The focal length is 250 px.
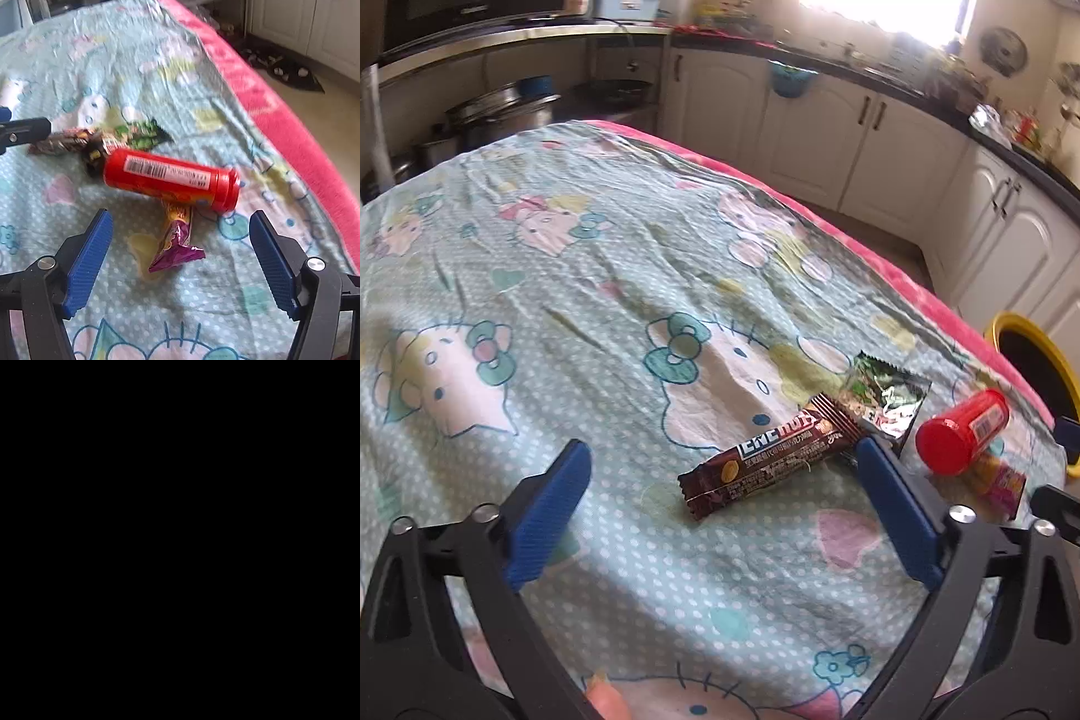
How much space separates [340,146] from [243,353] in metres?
1.08

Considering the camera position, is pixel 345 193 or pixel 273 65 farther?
pixel 273 65

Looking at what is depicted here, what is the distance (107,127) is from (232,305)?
0.640ft

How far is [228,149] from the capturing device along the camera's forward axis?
21.3cm

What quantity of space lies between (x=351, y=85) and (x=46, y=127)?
4.938ft

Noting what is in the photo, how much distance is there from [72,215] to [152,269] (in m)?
0.09

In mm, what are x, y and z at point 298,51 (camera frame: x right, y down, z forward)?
(723, -752, 1218)

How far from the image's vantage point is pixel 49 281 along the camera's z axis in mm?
70

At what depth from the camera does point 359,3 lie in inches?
28.43

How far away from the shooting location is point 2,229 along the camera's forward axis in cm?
17.0

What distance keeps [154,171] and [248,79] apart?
0.20 m

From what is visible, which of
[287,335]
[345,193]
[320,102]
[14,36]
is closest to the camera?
[287,335]

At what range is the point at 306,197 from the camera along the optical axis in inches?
6.83

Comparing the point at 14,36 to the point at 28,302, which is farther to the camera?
the point at 14,36

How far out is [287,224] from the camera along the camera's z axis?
168 mm

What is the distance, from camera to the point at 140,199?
18.9 centimetres

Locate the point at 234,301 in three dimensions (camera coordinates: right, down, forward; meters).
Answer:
(0.034, 0.078, 0.142)

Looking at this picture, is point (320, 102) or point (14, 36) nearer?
point (14, 36)

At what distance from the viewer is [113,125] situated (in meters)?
0.24

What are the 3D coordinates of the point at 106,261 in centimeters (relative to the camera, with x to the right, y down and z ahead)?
(-5.1, 5.8, 16.2)

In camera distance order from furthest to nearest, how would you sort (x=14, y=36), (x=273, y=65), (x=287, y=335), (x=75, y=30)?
(x=273, y=65), (x=14, y=36), (x=75, y=30), (x=287, y=335)

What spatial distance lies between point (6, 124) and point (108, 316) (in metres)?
0.15

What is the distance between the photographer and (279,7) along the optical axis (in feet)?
3.58
